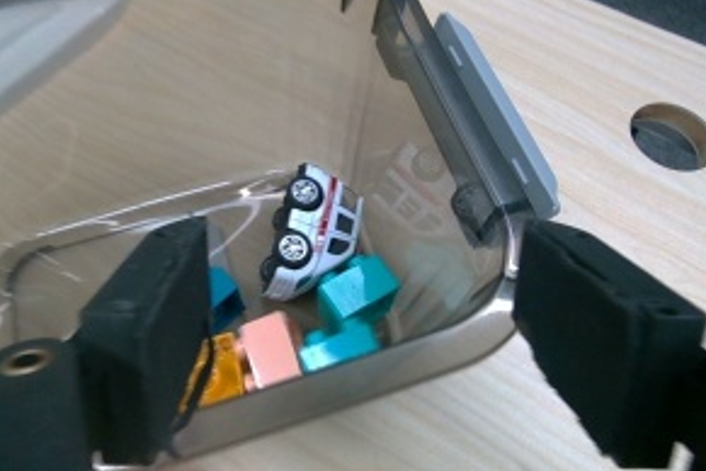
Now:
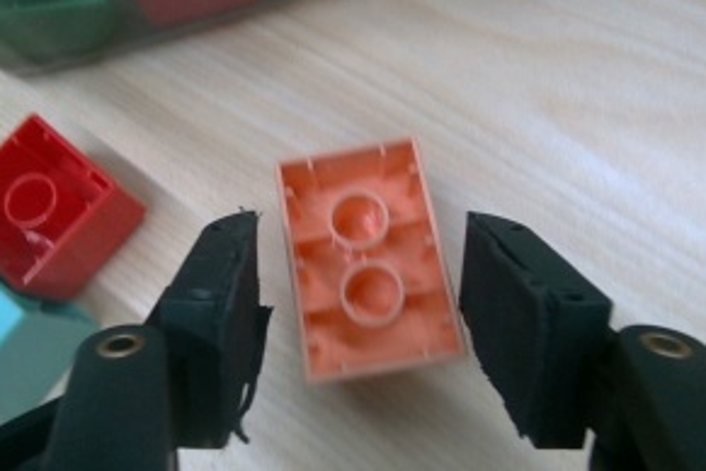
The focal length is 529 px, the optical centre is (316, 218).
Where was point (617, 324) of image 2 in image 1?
on the gripper
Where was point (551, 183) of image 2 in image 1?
out of view
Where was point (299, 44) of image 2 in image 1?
[209, 464]
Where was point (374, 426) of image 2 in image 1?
out of view
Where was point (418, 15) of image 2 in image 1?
[287, 444]
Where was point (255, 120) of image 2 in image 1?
out of view
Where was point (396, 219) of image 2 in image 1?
out of view
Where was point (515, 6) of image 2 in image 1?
[348, 439]
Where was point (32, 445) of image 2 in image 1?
on the gripper
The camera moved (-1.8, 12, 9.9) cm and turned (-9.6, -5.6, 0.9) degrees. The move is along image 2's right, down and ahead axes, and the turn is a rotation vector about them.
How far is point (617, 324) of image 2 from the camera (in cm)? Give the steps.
In image 1: it moves with the camera, so can't triangulate
Depth ≈ 12.3 cm
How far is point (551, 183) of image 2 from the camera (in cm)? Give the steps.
In image 1: out of view, so can't triangulate
Depth ≈ 13.4 cm
